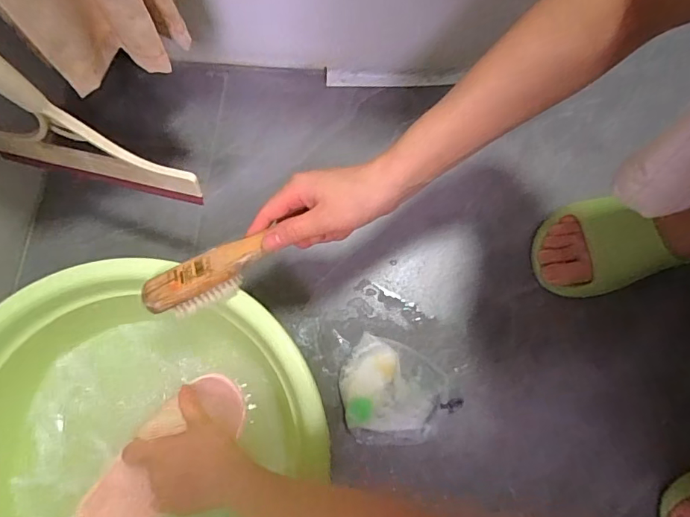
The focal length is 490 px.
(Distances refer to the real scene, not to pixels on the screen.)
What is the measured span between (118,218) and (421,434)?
17.98 inches

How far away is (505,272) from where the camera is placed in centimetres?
61.6

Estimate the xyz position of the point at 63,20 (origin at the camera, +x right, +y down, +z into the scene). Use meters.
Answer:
(-0.226, -0.191, 0.384)

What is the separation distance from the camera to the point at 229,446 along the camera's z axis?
0.466 meters

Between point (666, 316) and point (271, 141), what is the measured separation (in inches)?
21.35

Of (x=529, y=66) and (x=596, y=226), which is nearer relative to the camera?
(x=529, y=66)

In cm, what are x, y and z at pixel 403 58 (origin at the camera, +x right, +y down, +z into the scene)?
(7.7, -26.2, 63.7)

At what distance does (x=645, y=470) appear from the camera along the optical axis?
561 millimetres

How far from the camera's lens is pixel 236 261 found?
42.1 cm

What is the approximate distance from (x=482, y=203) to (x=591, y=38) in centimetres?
29.1

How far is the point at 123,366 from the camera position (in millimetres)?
533

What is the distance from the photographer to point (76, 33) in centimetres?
40.3

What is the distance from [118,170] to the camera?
19.34 inches

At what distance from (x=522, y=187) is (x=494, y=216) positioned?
0.057m

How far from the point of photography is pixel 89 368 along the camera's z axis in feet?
1.719

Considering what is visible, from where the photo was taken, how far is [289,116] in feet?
2.140

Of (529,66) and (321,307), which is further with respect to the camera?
(321,307)

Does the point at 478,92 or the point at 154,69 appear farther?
the point at 154,69

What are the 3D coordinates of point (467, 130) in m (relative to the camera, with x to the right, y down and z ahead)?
(0.097, -0.102, 0.390)

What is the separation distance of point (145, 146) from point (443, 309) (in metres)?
0.442

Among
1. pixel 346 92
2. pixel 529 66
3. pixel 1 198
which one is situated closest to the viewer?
pixel 529 66

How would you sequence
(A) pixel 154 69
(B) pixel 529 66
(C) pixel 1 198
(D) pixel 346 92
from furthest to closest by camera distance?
1. (D) pixel 346 92
2. (C) pixel 1 198
3. (A) pixel 154 69
4. (B) pixel 529 66

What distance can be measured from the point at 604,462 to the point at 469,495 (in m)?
0.158
